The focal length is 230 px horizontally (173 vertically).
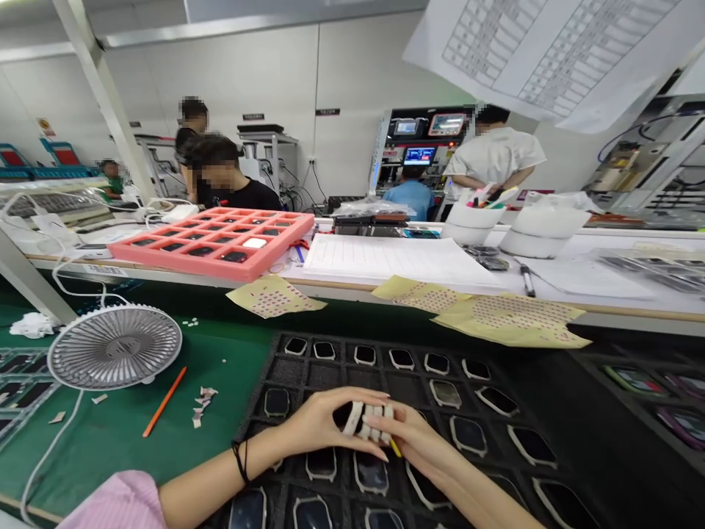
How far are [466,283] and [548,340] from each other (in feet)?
0.542

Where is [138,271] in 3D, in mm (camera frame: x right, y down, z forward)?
(-409, 19, 362)

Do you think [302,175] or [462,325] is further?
[302,175]

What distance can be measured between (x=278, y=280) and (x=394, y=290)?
0.181m

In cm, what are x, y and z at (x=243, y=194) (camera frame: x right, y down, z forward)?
(-54.7, -47.1, 108.5)

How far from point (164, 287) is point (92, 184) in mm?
484

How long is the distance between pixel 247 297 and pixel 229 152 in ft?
2.994

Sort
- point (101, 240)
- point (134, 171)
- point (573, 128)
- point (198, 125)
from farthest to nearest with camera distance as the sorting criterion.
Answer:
1. point (198, 125)
2. point (134, 171)
3. point (101, 240)
4. point (573, 128)

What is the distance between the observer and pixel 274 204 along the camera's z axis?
1150mm

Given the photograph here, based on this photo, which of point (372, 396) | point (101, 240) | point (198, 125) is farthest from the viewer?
point (198, 125)

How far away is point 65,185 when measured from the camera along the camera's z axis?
17.73 inches

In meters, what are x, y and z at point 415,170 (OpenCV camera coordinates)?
(0.523, -1.124, 2.354)

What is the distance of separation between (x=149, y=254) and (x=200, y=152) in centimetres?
75.8

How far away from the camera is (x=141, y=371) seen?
0.303 metres

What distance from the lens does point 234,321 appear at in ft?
1.921

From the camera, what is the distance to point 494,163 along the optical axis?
1.977 metres

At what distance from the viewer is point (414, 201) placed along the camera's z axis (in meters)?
2.421

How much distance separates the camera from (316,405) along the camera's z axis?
29.3 cm

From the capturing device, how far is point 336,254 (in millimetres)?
462

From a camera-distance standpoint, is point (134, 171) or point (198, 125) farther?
point (198, 125)

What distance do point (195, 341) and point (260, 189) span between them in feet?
3.234

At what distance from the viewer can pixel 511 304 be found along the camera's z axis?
16.05 inches
